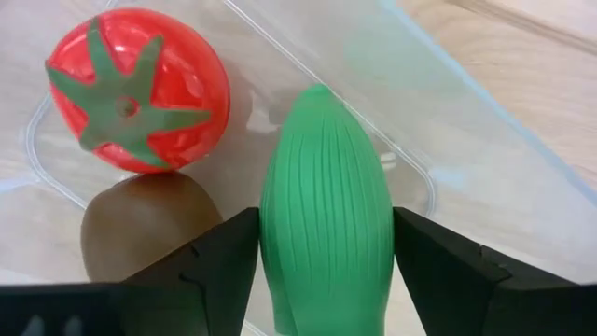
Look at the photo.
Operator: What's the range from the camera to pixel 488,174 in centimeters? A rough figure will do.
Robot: 14 centimetres
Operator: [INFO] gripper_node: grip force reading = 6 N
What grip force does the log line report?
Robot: The log line reports a grip force of 6 N.
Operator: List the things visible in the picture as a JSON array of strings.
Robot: ["red toy tomato with green leaves", "brown rounded object", "long green object", "clear plastic container", "black gripper fingers"]
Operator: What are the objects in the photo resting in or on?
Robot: They are in a clear plastic container on a pale, wood-like surface.
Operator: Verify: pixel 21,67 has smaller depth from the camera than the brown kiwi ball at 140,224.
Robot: no
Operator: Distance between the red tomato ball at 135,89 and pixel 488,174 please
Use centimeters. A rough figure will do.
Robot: 15 centimetres
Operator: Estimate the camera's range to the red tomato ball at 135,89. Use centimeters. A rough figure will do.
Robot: 9 centimetres
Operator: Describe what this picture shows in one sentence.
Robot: Black gripper fingers are on either side of a long green object, with a toy tomato and a brown rounded object next to it in a clear container.
